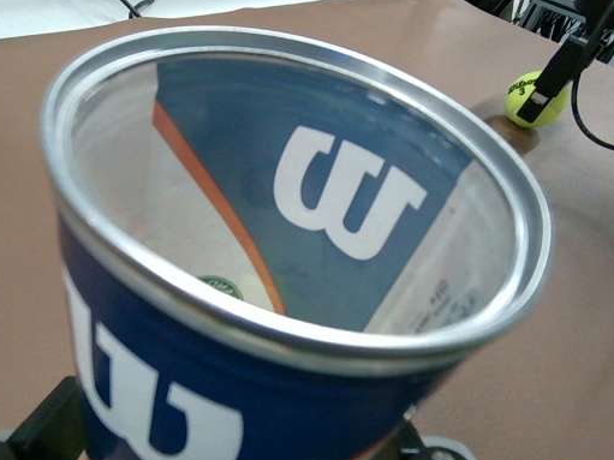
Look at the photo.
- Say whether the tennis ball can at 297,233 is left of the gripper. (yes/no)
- no
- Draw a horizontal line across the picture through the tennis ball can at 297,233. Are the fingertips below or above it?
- below
